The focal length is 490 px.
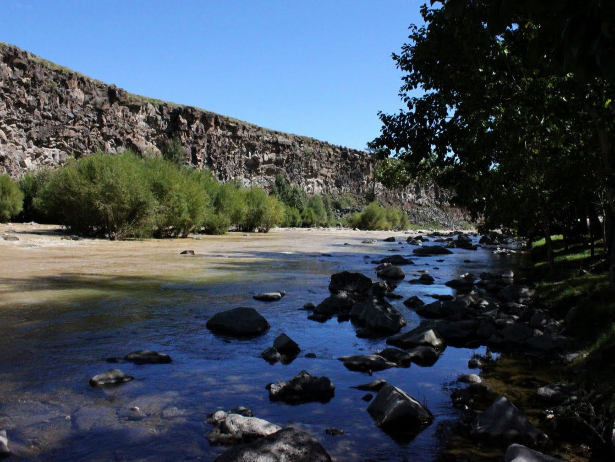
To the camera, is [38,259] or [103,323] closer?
[103,323]

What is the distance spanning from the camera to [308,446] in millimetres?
4543

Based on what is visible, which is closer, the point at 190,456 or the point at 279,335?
the point at 190,456

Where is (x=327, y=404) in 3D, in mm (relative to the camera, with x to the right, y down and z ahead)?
(249, 2163, 6107)

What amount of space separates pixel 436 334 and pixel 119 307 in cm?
738

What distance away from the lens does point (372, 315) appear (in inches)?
423

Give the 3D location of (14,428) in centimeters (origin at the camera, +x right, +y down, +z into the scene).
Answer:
(-302, 204, 510)

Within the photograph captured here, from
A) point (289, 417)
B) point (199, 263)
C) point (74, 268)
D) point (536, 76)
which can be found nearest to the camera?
point (289, 417)

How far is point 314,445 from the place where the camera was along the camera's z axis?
4.60 metres

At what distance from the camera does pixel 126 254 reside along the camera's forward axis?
85.0ft

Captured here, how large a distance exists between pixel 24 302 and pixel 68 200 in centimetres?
2782

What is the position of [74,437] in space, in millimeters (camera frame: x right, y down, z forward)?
(-2344, 2079, 4976)

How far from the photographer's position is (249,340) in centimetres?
928

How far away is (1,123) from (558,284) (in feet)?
263

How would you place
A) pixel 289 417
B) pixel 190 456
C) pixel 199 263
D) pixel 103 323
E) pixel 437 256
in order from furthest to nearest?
pixel 437 256
pixel 199 263
pixel 103 323
pixel 289 417
pixel 190 456

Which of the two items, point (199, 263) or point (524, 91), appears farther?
point (199, 263)

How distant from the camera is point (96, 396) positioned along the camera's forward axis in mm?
6096

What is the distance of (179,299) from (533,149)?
32.4 ft

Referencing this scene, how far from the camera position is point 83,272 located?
1812 centimetres

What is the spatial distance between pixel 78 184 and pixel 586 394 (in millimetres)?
37026

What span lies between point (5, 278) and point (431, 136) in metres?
13.6

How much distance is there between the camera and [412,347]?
351 inches

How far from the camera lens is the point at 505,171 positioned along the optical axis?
502 inches
